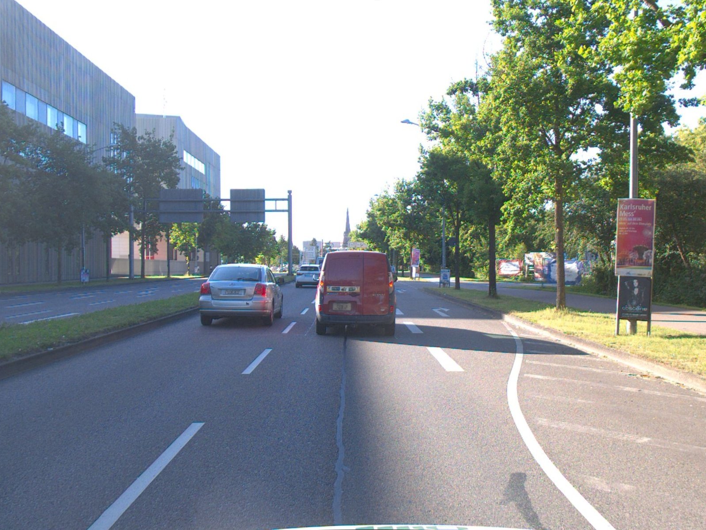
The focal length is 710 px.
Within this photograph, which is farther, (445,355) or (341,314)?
(341,314)

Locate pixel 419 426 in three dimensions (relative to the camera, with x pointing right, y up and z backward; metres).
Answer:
(0.63, -1.46, -6.75)

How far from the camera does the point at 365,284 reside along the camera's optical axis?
1466 centimetres

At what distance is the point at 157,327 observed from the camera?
16514 mm

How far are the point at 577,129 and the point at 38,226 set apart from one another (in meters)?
37.6

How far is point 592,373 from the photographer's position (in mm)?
10145

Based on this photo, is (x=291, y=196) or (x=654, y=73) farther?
(x=291, y=196)

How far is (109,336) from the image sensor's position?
527 inches

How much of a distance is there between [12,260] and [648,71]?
2284 inches

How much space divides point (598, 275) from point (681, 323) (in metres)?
25.0

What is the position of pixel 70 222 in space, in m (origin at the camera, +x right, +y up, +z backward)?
(-18.95, 2.72, -48.49)

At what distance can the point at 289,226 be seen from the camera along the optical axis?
66.9 meters

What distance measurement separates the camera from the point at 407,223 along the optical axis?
67.7m

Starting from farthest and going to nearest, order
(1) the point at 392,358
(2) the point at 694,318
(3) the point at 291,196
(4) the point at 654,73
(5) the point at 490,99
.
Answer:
(3) the point at 291,196, (5) the point at 490,99, (2) the point at 694,318, (1) the point at 392,358, (4) the point at 654,73

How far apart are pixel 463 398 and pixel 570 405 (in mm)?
1191

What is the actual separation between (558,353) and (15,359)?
337 inches

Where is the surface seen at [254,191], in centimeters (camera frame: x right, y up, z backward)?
(-926, 662, -6730)

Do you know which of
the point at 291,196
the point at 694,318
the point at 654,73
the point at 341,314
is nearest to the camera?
the point at 654,73

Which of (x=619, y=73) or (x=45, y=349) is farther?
(x=45, y=349)

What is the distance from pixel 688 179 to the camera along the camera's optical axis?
92.6 feet

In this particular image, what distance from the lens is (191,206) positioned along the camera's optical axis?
6725 centimetres

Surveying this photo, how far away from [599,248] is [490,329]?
25.1 meters

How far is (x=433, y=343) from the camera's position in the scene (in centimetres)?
1390
